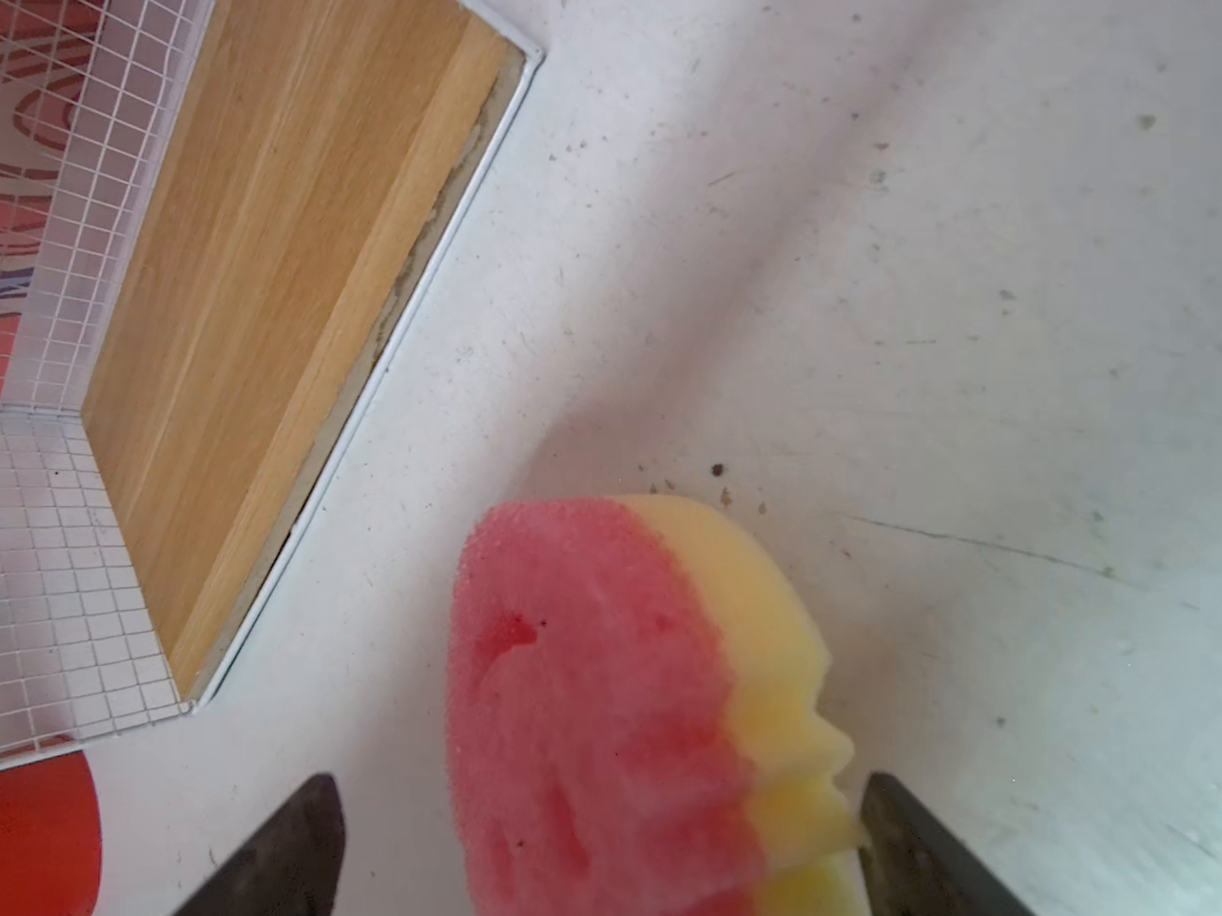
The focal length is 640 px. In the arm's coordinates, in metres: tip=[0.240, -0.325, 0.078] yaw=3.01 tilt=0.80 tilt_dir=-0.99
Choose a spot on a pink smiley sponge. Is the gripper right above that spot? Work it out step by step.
Pink smiley sponge: pixel (658, 827)
Spot straight below the gripper: (596, 820)
Gap right in the image ≈ 0.011 m
Gap up in the image ≈ 0.001 m
Image right, in the arm's axes = (cos(yaw), sin(yaw)) = (cos(3.01), sin(3.01)) = (-0.991, 0.131)
Image up, in the arm's axes = (-sin(yaw), cos(yaw)) = (-0.131, -0.991)
Move = gap right × image right + gap up × image up = 0.011 × (-0.991, 0.131) + 0.001 × (-0.131, -0.991) = (-0.011, 0.000) m
New position = tip + move = (0.240, -0.325) + (-0.011, 0.000) = (0.229, -0.325) m
Length of the move = √((-0.011)² + 0.000²) = 0.011 m
Lined up (within 0.02 m)? 0.011 < 0.02, so yes
